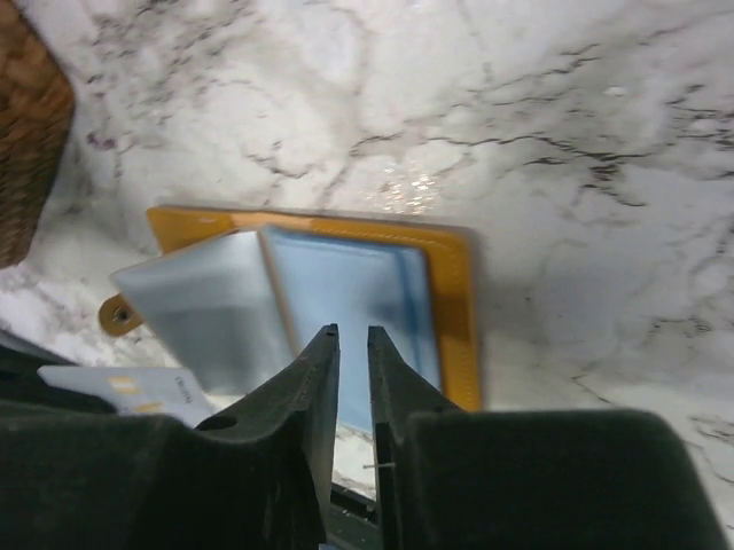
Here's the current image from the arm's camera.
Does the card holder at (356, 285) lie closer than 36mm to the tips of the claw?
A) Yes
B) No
A
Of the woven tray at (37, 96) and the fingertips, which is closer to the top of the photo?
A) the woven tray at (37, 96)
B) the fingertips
A
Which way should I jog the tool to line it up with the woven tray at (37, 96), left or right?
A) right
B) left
B
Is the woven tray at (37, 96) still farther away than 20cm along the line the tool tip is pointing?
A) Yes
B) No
B
